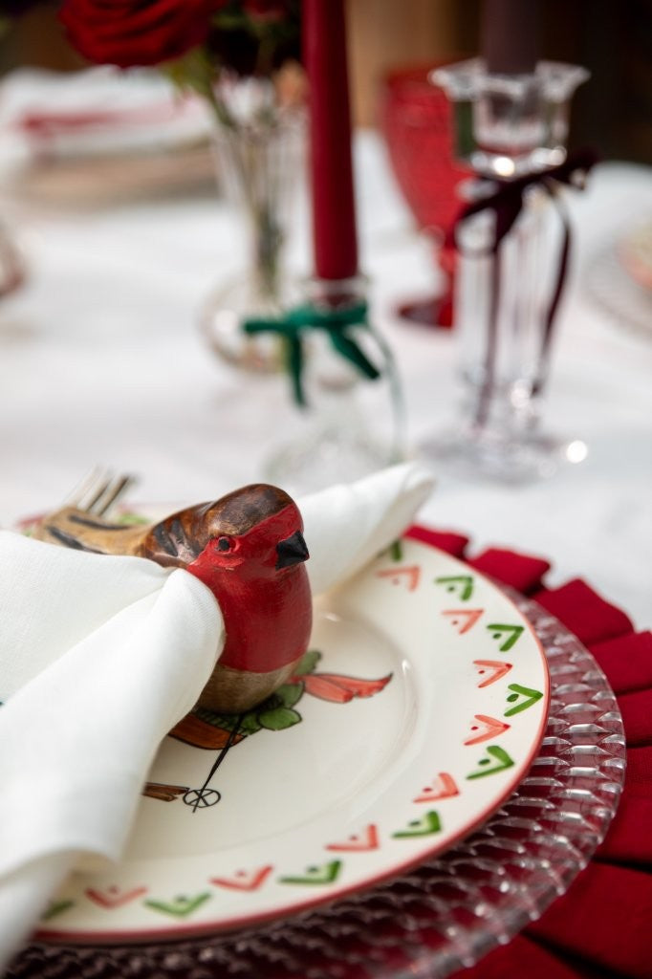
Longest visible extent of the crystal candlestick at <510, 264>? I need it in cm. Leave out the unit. 19.6
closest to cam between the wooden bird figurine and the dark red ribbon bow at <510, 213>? wooden bird figurine
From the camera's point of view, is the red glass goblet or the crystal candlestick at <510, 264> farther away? red glass goblet
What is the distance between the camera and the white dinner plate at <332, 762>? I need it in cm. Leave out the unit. 58.4
